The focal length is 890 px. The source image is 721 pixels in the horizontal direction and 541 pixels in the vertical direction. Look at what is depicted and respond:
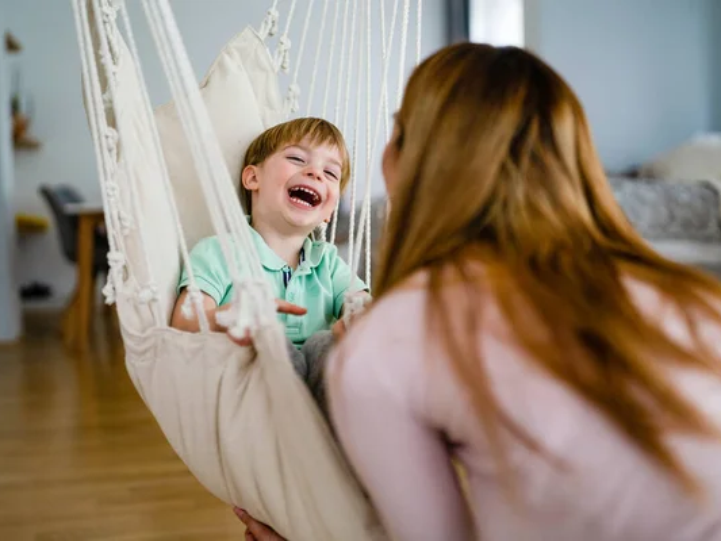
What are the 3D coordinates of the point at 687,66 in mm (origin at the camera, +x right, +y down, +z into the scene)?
(1834, -1141, 4939)

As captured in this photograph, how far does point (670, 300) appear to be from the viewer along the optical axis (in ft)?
2.16

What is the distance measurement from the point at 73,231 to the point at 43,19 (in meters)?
1.75

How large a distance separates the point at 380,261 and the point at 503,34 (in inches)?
180

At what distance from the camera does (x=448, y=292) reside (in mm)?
639

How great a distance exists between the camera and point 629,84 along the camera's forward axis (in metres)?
4.95

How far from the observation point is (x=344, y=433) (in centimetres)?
68

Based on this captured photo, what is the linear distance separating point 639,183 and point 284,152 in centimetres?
256

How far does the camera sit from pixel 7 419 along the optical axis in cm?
243

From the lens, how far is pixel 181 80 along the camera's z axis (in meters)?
0.93

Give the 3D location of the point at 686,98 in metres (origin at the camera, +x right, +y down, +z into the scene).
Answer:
(1.83, -0.97, 4.96)

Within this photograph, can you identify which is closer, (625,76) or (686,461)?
(686,461)

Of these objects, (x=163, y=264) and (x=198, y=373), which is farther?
(x=163, y=264)

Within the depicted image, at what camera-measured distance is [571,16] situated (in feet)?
15.9

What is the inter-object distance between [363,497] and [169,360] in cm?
28

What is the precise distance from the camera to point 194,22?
5074 mm

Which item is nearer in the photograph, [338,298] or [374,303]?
[374,303]

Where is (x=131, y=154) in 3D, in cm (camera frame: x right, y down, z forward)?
(-27, -14, 106)

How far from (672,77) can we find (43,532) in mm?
4346

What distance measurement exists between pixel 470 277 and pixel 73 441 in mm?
1798

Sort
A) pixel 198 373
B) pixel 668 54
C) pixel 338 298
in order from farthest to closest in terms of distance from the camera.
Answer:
1. pixel 668 54
2. pixel 338 298
3. pixel 198 373

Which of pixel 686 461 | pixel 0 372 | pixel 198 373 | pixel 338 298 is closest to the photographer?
pixel 686 461

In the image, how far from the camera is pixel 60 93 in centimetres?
517
